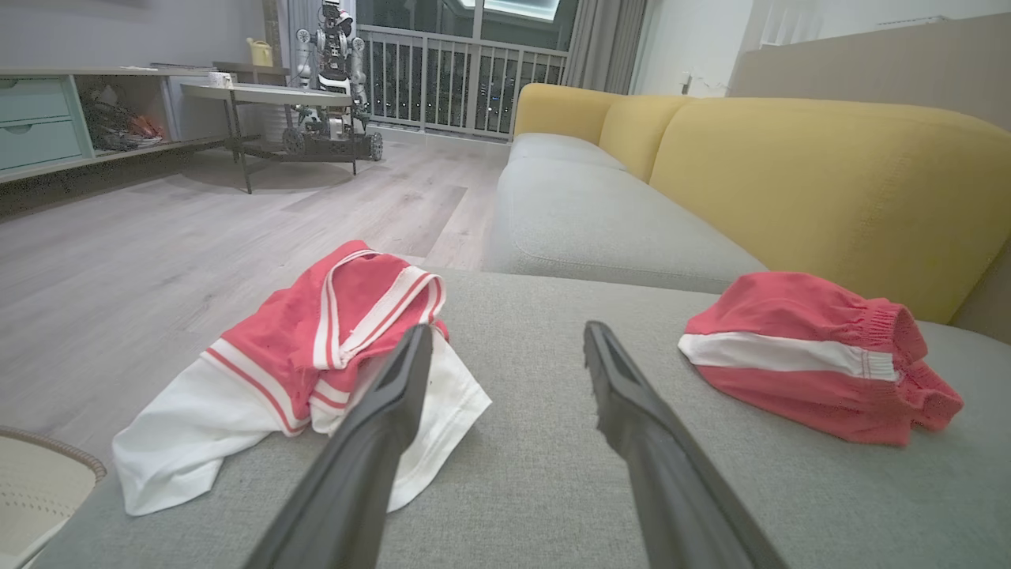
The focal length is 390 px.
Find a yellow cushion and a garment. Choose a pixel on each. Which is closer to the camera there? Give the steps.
Yellow cushion: pixel (855, 190), depth ≈ 66.1 cm
Garment: pixel (812, 350), depth ≈ 27.6 cm
Comparison: 27.6 < 66.1
Closer to the camera: garment
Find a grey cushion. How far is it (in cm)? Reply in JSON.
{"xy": [588, 226], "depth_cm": 79.6}
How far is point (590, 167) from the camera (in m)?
1.498
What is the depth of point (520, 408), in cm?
29.2
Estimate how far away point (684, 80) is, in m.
2.234
